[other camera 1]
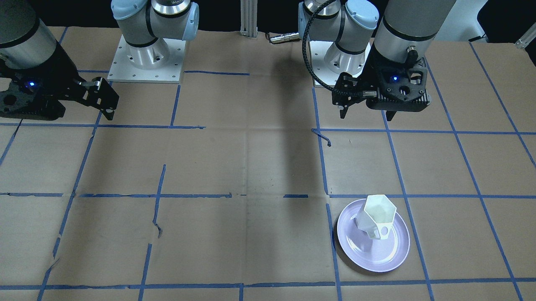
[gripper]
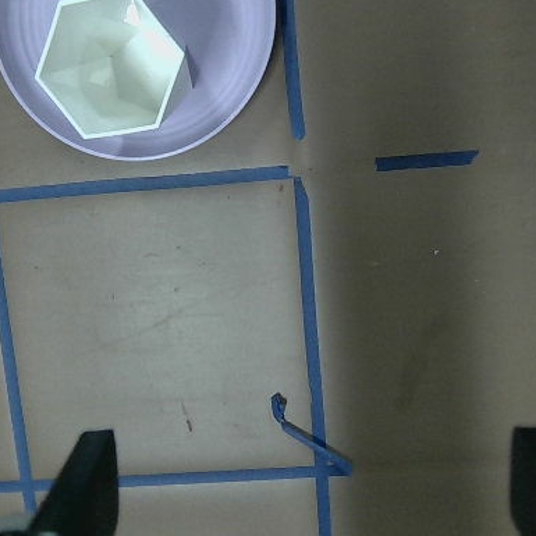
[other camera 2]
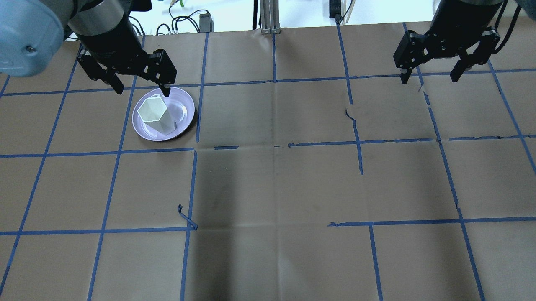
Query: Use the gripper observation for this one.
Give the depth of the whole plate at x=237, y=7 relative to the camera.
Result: 17.8 inches
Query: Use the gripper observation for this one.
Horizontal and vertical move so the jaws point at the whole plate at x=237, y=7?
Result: left: 1.3 inches, up: 6.5 inches
